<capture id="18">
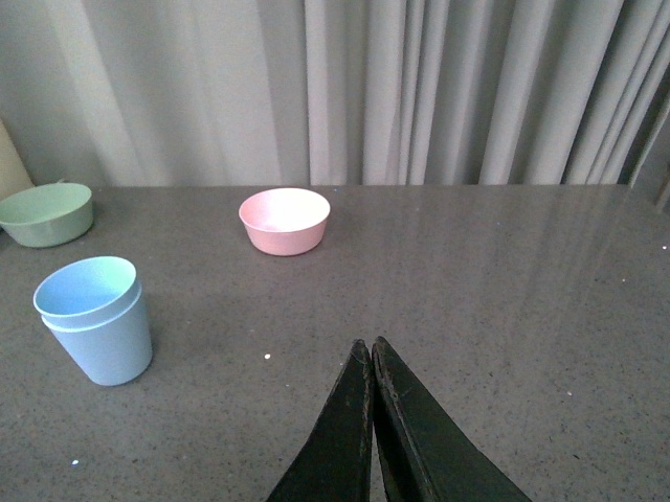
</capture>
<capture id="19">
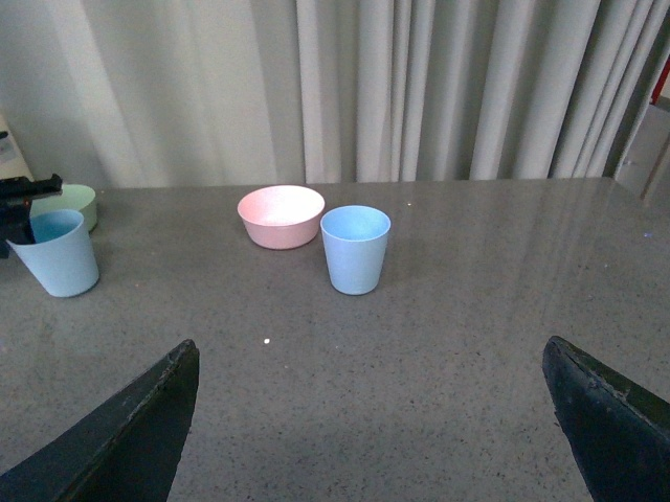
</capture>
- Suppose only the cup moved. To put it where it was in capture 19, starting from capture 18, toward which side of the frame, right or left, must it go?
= right
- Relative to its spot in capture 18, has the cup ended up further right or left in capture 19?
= right
